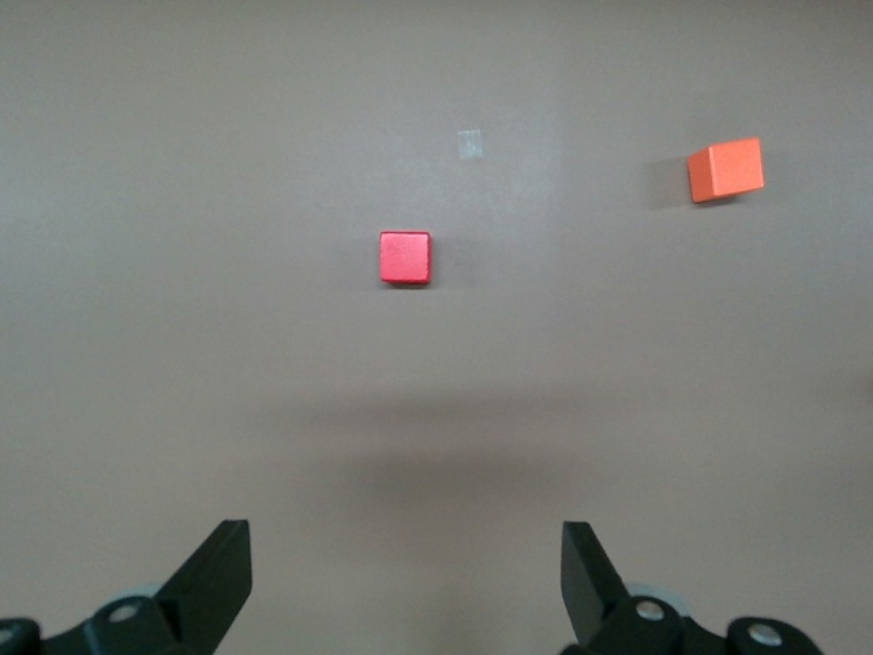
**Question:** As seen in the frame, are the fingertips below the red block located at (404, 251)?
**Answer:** yes

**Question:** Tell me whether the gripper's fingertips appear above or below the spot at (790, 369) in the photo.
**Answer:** below

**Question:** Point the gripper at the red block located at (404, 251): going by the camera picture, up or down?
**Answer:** up

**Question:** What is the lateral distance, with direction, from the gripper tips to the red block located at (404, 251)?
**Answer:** left by 1.0 inches

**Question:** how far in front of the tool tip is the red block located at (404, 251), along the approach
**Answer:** about 14.3 inches

